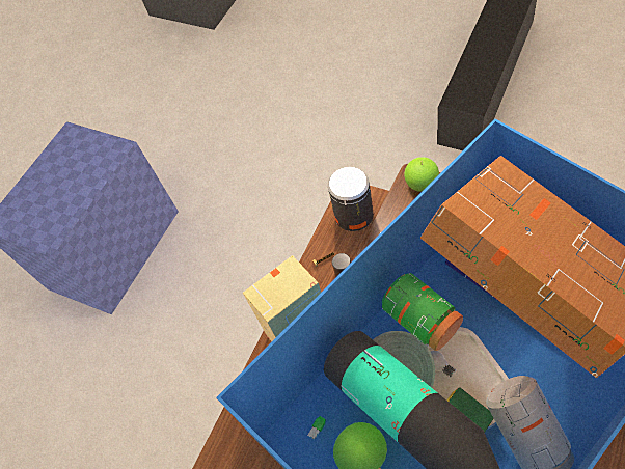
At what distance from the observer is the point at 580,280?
0.756 meters

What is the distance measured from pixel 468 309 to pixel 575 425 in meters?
0.246

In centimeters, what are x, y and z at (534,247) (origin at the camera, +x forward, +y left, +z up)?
(77.1, -27.7, -1.6)

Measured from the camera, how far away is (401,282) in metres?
0.949

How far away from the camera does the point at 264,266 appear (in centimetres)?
225.8

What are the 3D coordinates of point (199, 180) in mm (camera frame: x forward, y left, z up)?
(2515, 443, 215)

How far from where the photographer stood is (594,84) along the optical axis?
2.463 metres

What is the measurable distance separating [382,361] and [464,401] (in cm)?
14.7

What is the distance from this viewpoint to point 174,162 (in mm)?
2585

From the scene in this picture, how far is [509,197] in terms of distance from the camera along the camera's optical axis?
834 millimetres

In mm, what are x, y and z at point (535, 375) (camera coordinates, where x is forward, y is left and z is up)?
(981, -355, -224)

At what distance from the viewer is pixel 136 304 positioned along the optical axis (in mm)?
2258

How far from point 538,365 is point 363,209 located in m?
0.398

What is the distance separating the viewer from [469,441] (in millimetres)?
788

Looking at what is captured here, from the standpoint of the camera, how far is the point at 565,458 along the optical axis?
84.5cm
